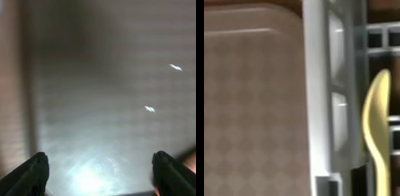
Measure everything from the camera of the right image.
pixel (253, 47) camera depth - 29.2 centimeters.
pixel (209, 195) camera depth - 29.2 centimeters.
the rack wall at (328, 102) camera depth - 17.3 centimeters.
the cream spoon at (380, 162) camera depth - 21.9 centimeters.
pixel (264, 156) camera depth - 28.2 centimeters.
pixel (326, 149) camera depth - 16.9 centimeters.
